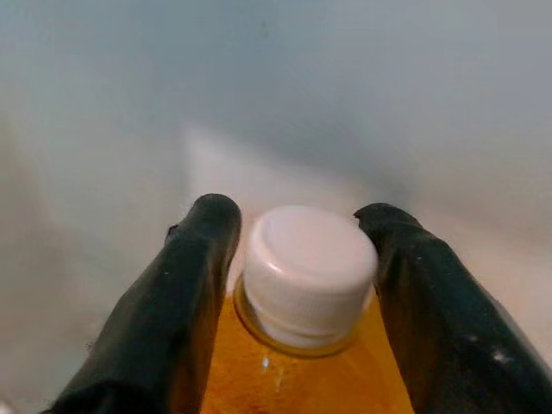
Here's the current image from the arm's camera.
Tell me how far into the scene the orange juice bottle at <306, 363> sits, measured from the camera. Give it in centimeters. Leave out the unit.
7.7
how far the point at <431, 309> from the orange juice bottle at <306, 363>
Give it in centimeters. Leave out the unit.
3.1
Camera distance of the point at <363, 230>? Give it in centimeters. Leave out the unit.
8.8
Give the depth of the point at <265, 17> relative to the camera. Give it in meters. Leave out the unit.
0.095
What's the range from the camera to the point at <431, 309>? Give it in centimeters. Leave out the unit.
6.1
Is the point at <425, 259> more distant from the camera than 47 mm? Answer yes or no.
Yes.
